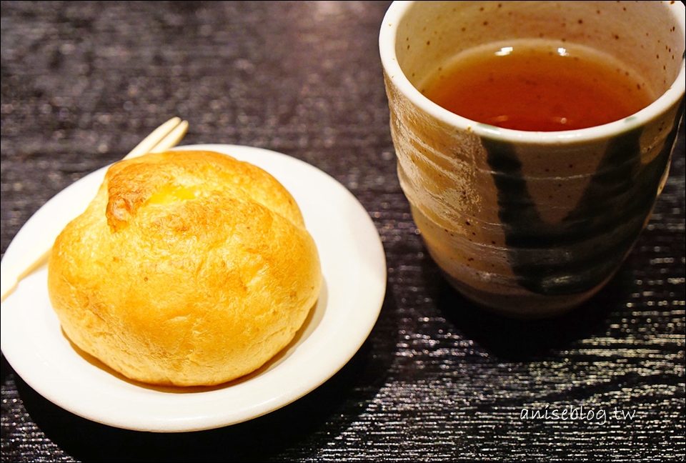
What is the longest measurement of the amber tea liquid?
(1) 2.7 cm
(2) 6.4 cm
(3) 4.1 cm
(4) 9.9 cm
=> 2
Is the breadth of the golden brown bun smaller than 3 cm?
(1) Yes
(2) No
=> 2
